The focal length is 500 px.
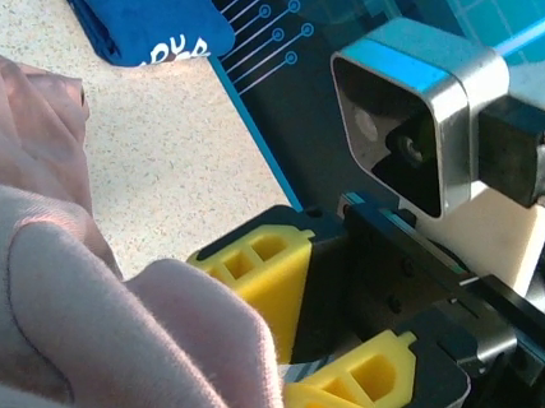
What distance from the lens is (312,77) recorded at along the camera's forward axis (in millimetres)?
694

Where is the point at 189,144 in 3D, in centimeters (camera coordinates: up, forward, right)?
(6.6, 56.5, -9.4)

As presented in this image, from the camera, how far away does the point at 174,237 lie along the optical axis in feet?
1.549

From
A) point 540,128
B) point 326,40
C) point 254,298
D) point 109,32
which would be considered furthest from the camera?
point 326,40

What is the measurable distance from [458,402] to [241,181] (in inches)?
20.42

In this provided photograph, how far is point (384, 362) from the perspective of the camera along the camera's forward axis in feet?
0.399

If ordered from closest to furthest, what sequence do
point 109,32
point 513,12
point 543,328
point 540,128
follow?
point 540,128, point 543,328, point 109,32, point 513,12

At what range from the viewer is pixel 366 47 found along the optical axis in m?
0.130

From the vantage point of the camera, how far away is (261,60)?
2.352 feet

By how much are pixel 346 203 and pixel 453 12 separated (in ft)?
1.709

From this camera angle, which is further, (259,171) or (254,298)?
(259,171)

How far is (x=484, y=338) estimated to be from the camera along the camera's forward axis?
124mm

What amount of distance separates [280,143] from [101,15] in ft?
1.042

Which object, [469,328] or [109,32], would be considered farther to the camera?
[109,32]

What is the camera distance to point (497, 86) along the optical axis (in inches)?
4.49

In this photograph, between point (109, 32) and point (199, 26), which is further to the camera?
point (199, 26)

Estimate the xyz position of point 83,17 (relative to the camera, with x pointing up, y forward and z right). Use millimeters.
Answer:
(185, 499, -187)

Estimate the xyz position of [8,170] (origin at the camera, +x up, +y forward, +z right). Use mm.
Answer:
(21, 315, -168)

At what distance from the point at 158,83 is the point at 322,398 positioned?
1.753 feet

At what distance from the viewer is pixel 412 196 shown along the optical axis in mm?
139

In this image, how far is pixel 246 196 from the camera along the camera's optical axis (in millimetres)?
615

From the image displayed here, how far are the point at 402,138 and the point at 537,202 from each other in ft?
0.121

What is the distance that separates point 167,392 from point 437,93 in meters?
0.086
